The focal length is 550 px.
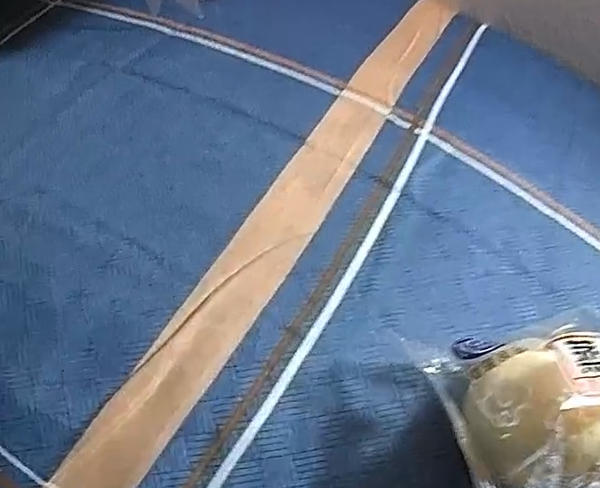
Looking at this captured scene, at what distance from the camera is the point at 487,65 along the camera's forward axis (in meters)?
0.322

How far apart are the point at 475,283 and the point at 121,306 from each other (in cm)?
13.9

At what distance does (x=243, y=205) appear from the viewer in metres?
0.223

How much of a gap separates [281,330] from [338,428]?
40mm

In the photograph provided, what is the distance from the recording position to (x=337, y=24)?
31.9 centimetres

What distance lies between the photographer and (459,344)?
0.635 ft

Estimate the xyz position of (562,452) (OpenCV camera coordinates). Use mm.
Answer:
(79, 54, 139)

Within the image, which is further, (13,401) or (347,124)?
(347,124)

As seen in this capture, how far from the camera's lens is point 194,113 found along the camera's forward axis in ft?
0.827

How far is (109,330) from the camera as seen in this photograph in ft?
0.596

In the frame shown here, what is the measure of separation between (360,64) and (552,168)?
0.378 ft

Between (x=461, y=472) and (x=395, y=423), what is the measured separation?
0.029 meters

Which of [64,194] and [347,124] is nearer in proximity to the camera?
[64,194]

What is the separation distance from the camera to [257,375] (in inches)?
7.12

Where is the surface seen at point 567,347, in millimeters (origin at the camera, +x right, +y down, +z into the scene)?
(83, 27, 154)

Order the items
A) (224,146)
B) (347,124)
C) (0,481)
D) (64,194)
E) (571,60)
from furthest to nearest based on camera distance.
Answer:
(571,60), (347,124), (224,146), (64,194), (0,481)

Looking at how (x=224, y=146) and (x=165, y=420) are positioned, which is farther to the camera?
(x=224, y=146)

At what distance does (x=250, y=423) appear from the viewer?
171 millimetres

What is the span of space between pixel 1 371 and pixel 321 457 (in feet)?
0.373

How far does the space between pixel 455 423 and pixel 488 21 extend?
30.2cm

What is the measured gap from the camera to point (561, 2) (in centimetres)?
31.8

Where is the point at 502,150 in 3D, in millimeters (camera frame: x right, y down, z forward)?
(106, -52, 273)

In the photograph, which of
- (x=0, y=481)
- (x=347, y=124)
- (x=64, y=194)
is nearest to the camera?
(x=0, y=481)
